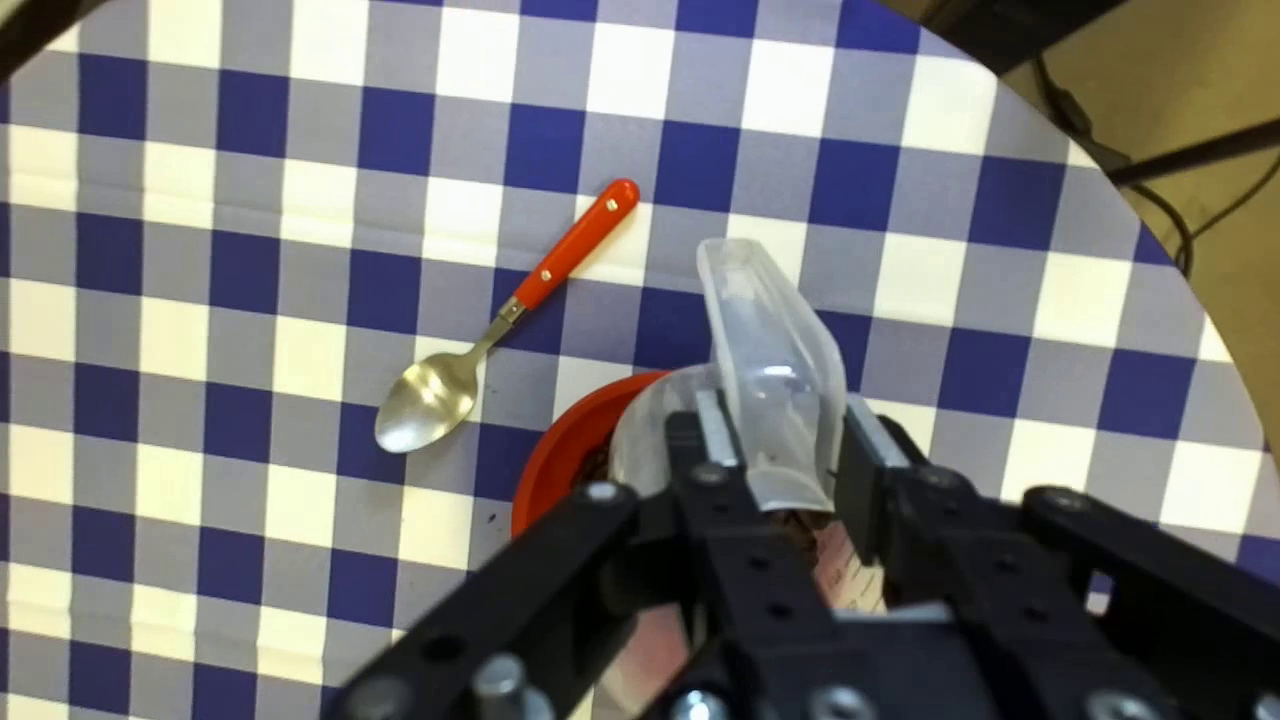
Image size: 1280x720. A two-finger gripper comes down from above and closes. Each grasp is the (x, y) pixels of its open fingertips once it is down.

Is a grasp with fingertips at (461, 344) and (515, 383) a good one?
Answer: No

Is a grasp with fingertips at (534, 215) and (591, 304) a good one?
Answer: Yes

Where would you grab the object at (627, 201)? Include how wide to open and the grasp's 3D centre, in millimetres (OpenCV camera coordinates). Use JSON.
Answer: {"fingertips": [[532, 246], [581, 294]], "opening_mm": 38, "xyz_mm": [-46, -50, 406]}

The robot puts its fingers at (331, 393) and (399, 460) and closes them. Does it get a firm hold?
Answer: No

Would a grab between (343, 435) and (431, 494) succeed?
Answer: No

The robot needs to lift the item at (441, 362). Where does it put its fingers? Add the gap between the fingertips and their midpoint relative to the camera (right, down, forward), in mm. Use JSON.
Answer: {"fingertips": [[389, 365], [470, 440]], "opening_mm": 63, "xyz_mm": [-119, 24, 418]}

